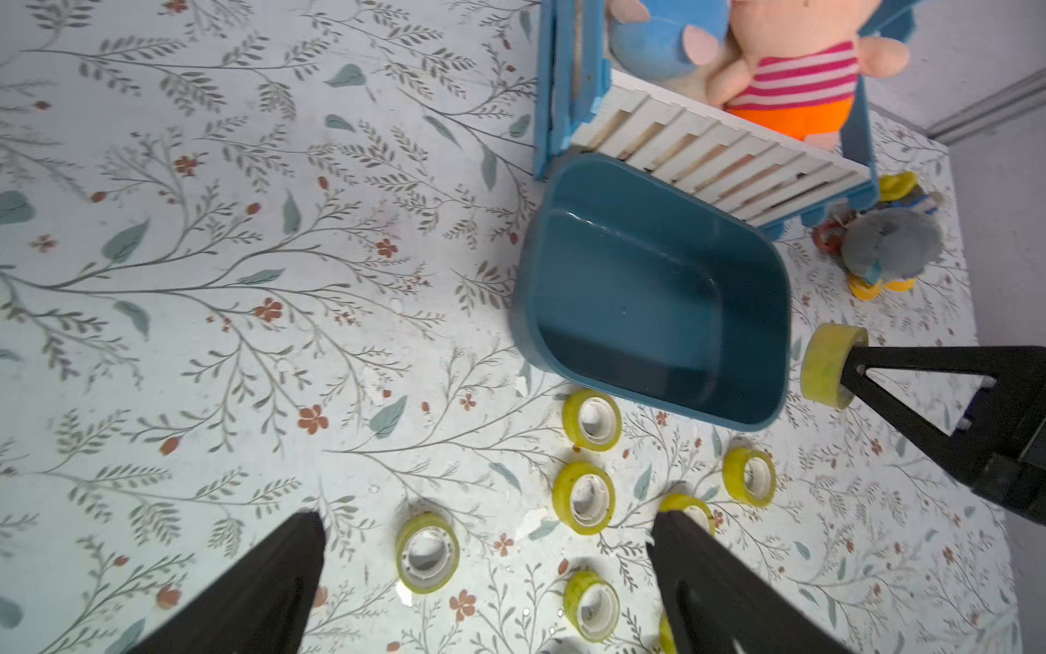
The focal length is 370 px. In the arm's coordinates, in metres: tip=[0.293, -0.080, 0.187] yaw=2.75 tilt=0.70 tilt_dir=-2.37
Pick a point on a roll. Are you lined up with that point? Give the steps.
Roll: at (583, 489)
Going straight down, the gripper lands at: (420, 440)
Gap right in the picture ~ 0.134 m
Gap up in the picture ~ -0.043 m
Picture right, in the arm's axes = (cos(yaw), sin(yaw)) = (cos(2.75), sin(2.75)) = (-0.924, 0.382)
Picture up, in the arm's axes = (-sin(yaw), cos(yaw)) = (-0.382, -0.924)
Move = gap right * picture right + gap up * picture up = 0.134 * (-0.924, 0.382) + (-0.043) * (-0.382, -0.924) = (-0.107, 0.091) m
Goal = tip + move = (0.293, -0.080) + (-0.107, 0.091) = (0.186, 0.011) m
Distance to move = sqrt((-0.107)**2 + 0.091**2) = 0.140 m
Lined up (within 0.02 m)? 0.140 >= 0.02, so no
